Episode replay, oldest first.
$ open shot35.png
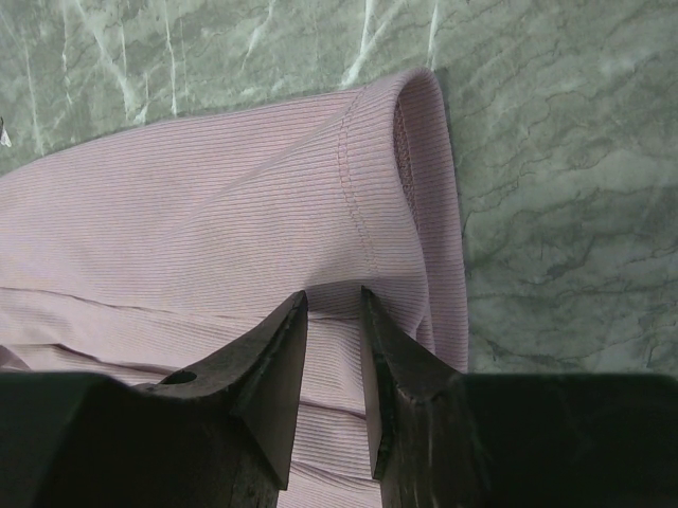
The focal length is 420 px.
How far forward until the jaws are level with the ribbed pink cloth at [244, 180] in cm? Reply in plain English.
The approach depth from the fingertips to the ribbed pink cloth at [244, 180] is about 3.6 centimeters.
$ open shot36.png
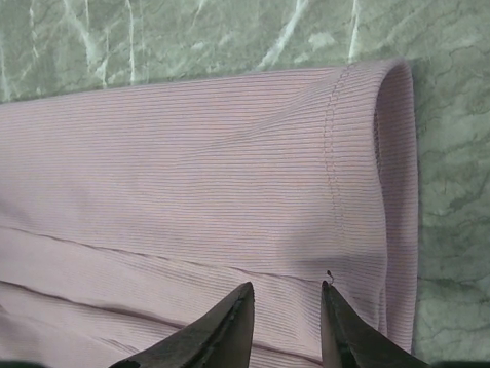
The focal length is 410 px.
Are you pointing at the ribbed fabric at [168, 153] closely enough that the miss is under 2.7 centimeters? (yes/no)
no
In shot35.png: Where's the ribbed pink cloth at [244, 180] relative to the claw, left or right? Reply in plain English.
To reach the ribbed pink cloth at [244, 180], the hand has to go left.
